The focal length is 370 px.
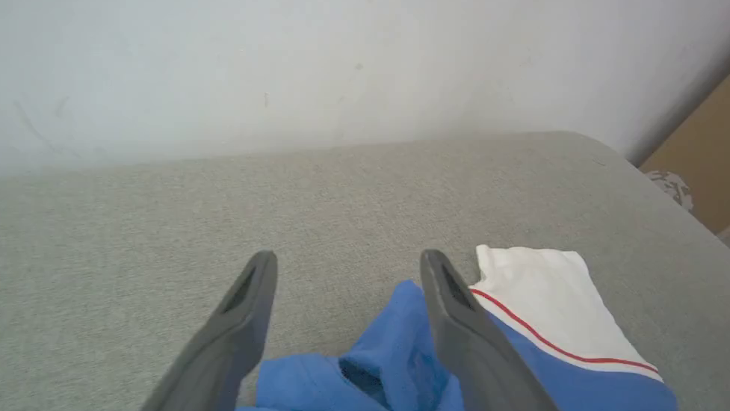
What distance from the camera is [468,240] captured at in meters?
0.357

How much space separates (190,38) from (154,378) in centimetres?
34.3

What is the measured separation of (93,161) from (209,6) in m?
0.249

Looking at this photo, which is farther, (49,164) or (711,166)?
(711,166)

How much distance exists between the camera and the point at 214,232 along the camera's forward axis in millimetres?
303

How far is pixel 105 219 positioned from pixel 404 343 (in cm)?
25.7

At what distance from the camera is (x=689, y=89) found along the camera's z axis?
0.886 meters

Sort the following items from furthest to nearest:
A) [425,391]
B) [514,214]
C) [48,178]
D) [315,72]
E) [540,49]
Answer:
[540,49]
[315,72]
[514,214]
[48,178]
[425,391]

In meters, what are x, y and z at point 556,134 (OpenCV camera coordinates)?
(0.316, -0.118, 0.612)

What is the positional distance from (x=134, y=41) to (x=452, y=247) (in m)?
0.385

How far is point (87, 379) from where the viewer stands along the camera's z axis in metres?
0.208

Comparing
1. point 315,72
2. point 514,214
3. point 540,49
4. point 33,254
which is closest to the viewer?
point 33,254

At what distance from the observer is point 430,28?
498 mm

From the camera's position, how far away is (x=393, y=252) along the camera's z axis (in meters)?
0.325

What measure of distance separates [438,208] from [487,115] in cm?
36.7

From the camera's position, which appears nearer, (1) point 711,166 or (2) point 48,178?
(2) point 48,178

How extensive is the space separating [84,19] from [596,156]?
2.251 feet

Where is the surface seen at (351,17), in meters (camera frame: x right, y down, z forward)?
(-0.017, -0.227, 0.447)

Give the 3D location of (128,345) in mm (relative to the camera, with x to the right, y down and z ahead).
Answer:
(-147, 87, 226)

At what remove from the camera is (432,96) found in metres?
0.591

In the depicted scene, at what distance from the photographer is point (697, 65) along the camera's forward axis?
0.815 m

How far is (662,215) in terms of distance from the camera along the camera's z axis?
0.496 metres
